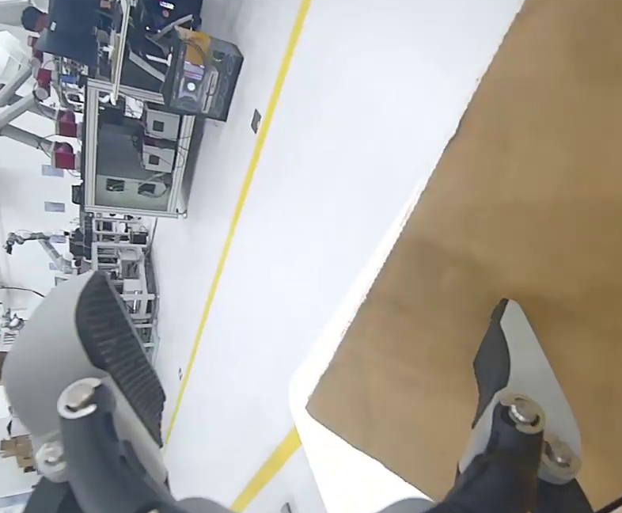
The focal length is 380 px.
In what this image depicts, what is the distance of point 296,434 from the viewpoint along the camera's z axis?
182.3 centimetres

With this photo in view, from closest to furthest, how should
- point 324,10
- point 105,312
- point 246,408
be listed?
point 105,312 → point 324,10 → point 246,408

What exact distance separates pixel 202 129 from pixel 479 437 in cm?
348.0

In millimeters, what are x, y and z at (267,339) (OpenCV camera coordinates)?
(-250, 473, 2136)

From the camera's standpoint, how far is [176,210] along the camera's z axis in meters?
3.656

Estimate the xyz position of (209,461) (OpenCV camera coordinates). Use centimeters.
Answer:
(-82.9, 166.9, 292.9)

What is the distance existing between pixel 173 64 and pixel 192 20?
1.250 meters

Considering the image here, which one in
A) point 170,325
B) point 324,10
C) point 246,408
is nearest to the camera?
point 324,10

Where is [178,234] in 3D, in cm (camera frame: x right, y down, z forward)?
(-136.1, -22.3, 388.5)

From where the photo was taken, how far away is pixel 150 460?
8.0 centimetres

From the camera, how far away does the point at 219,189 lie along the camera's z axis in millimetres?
2863

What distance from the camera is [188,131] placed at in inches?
125.15

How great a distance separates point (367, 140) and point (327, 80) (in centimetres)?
44.5

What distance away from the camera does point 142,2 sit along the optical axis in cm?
305.6

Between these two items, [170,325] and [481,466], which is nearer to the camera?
[481,466]

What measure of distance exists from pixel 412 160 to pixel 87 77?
263.6cm

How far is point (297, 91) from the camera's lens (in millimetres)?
1937

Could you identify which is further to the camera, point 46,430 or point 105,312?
point 105,312

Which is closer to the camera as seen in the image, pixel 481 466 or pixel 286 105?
pixel 481 466

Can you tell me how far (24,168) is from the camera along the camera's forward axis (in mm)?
5114

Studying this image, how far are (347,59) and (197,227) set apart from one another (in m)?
2.158

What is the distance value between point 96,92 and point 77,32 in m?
0.413

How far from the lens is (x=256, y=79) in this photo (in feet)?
7.781
